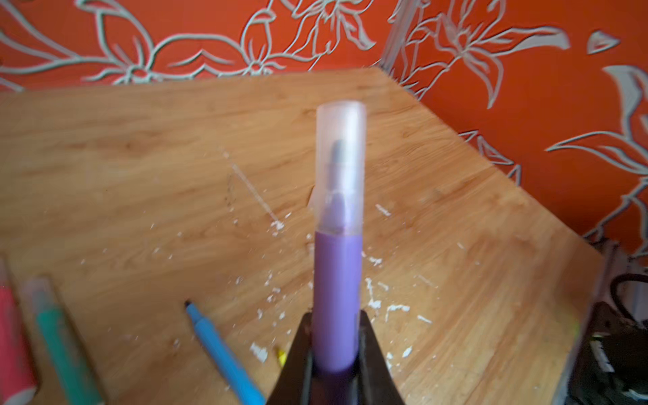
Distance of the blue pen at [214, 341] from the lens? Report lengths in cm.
Close to 21.8 centimeters.
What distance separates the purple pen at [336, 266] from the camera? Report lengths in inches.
The purple pen at [336, 266] sits about 2.6 inches away.
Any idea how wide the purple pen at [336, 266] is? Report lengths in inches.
Approximately 0.5 inches.
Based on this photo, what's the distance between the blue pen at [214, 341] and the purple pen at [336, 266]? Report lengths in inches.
Just about 8.7 inches.
